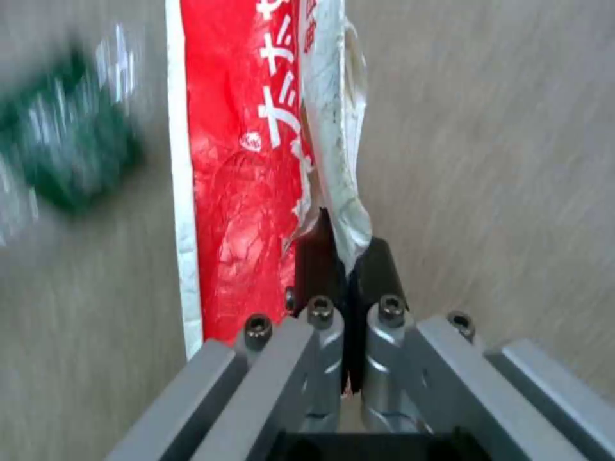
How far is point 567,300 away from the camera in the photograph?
225 millimetres

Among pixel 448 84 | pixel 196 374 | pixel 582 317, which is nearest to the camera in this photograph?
pixel 196 374

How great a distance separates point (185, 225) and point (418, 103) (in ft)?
0.651

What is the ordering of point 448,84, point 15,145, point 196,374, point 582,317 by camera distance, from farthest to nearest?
point 448,84 → point 582,317 → point 15,145 → point 196,374

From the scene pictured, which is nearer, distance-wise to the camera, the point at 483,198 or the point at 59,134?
the point at 59,134

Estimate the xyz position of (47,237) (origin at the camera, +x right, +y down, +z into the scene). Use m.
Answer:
(-0.166, 0.003, 0.197)

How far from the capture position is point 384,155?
0.241 m

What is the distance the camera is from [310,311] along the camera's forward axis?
0.303 ft

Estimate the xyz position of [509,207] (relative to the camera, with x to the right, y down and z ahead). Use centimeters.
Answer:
(15.5, -1.4, 24.0)

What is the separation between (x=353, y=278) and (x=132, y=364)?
0.486 feet

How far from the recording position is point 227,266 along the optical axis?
0.159 metres

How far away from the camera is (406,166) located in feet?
0.789

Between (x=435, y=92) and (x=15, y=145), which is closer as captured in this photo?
(x=15, y=145)

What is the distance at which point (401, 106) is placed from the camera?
0.837 ft

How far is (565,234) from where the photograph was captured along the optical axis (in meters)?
0.239

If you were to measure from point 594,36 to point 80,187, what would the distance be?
44.5cm

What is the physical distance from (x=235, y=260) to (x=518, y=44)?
30.2 centimetres

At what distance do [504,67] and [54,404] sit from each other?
1.253 feet

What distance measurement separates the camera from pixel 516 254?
9.06 inches

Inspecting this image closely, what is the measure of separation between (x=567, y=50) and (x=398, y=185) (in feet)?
0.694

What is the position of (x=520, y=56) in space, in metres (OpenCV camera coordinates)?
(0.194, -0.121, 0.285)

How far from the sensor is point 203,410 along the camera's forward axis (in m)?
0.068

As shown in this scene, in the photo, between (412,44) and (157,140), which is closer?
(157,140)
